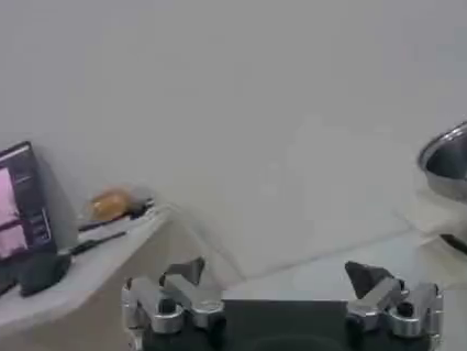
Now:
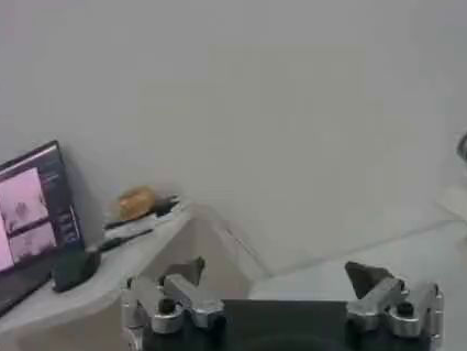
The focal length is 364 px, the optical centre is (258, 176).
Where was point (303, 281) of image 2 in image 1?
[276, 284]
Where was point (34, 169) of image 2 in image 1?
[5, 170]
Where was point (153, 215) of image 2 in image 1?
[127, 217]
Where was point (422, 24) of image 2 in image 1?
[394, 35]
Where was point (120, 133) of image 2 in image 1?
[95, 135]
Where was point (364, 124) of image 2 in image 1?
[337, 131]
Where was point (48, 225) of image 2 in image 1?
[19, 227]
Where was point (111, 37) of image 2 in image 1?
[87, 38]
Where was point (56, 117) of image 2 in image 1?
[29, 116]
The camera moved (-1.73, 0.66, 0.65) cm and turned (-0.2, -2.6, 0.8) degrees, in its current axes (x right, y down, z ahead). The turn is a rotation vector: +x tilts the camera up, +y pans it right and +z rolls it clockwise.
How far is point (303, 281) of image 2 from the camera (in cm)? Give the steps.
In image 1: (276, 284)
Lens distortion: small
With the camera's turn undone = (276, 284) rotated by (0.2, 2.6, -0.8) degrees = (294, 283)
Parallax in x = 294 - 303 = -9 px, too small to triangulate
Depth by eye ~ 72.6 cm
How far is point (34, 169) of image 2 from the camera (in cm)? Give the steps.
In image 1: (5, 170)
Lens distortion: small
With the camera's turn undone = (5, 170) rotated by (0.2, 2.6, -0.8) degrees = (29, 172)
Parallax in x = 29 - 34 = -5 px, too small to triangulate
Depth by eye ~ 83.8 cm
